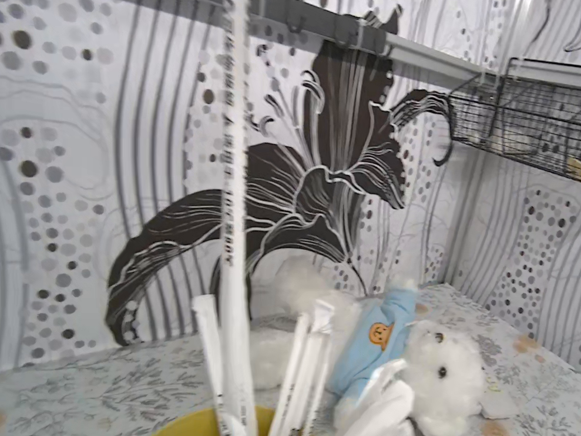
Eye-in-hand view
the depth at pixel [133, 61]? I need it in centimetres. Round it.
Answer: The depth is 52 centimetres.
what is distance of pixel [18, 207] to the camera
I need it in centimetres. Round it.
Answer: It's 52 centimetres away.
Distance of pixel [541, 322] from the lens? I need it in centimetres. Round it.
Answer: That's 70 centimetres.
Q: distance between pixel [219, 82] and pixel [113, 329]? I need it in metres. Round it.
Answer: Just about 0.34 metres.
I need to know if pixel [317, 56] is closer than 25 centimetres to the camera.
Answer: no
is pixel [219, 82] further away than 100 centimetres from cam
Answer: no
